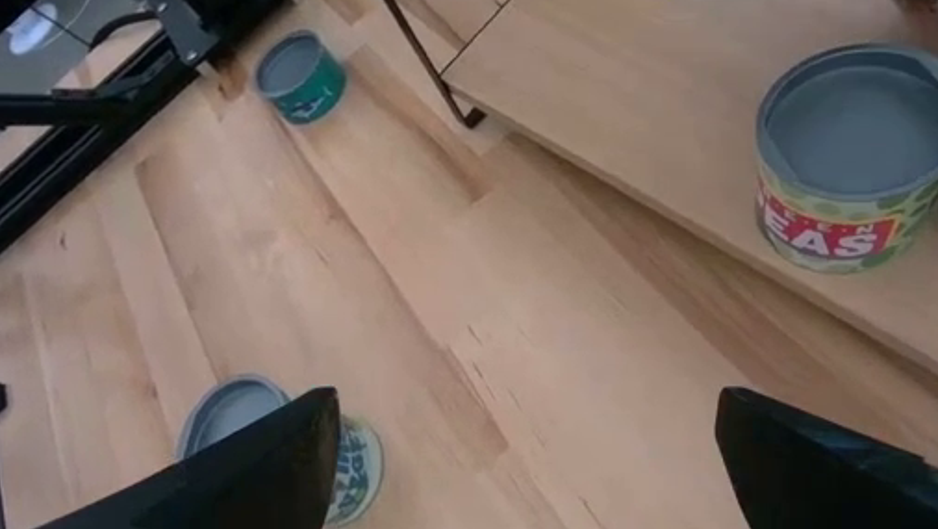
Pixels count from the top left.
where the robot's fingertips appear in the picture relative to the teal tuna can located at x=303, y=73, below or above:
below
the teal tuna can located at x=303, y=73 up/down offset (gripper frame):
up: 6.2 centimetres
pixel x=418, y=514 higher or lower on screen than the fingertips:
lower
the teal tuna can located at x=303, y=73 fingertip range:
42.2 centimetres
